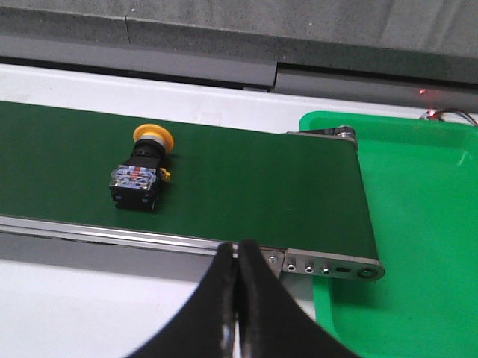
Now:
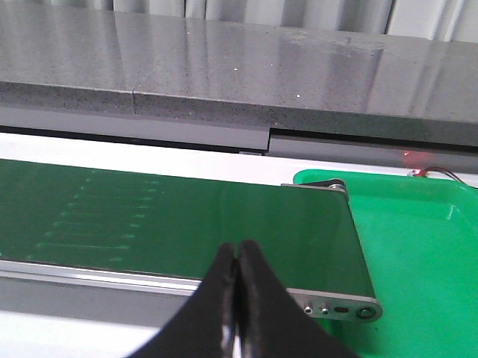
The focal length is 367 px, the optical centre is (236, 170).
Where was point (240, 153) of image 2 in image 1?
[245, 89]
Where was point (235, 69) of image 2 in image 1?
out of view
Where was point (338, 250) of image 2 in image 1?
[344, 207]
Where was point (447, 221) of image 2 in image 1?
[458, 168]
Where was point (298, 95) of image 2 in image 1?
[310, 23]
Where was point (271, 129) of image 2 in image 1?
[278, 63]
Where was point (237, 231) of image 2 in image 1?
[238, 185]
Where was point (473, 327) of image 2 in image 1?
[474, 281]
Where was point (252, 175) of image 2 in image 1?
[256, 115]
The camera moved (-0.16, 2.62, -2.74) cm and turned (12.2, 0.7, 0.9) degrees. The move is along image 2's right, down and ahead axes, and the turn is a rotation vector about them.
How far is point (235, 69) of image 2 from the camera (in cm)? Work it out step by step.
Match in image 1: out of view, so can't triangulate
Depth: about 69.8 cm
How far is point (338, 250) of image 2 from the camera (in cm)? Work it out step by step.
Match in image 1: (344, 207)
Lens distortion: small
Corrected for the turn = (344, 207) rotated by (-12.2, -0.7, -0.9) degrees = (345, 287)
Parallax in y = 287 - 250 = 37 px
Pixels from centre = 287 - 170 = 117 px
Depth = (focal length * move down - pixels from centre * move ahead) / parallax = (367 * 2.62 - 117 * (-2.74)) / 37 = (961.54 - (-320.58)) / 37 = 1282.12 / 37 = 34.7 cm
